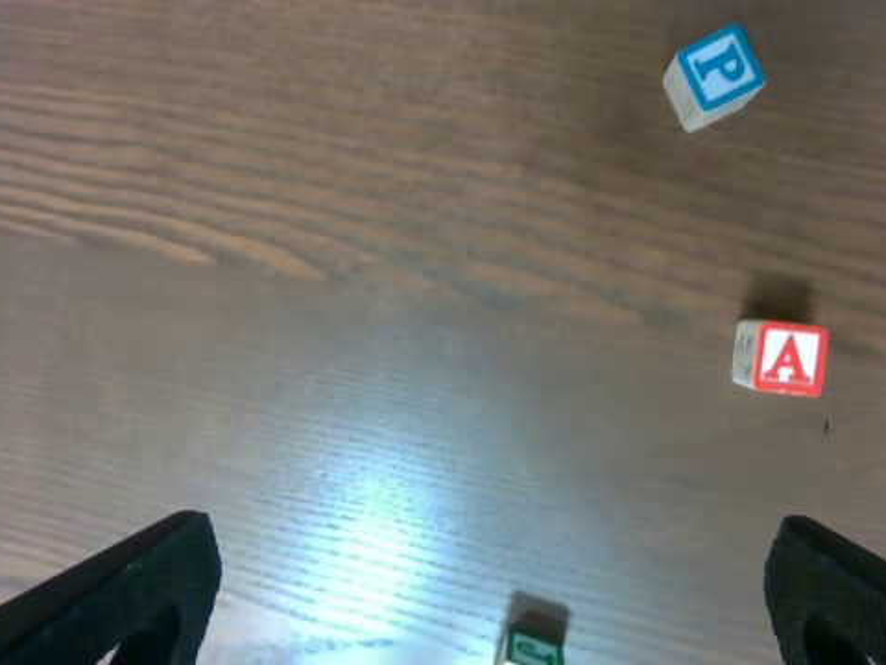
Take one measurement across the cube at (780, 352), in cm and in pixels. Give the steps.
Real size ≈ 3.1 cm
Edges: (776, 393), (784, 321)
Size in the image = √((784 - 776)² + (393 - 321)²) = 72 px
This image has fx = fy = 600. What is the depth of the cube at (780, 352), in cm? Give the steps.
Distance from the camera = focal length · real size / size in the image = 600 · 3.1 / 72 = 25.8 cm
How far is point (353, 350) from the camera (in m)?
0.306
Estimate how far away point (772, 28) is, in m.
0.282
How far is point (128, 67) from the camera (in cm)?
31.0
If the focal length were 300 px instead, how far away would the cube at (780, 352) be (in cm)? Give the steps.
Distance from the camera = focal length · real size / size in the image = 300 · 3.1 / 72 = 12.9 cm
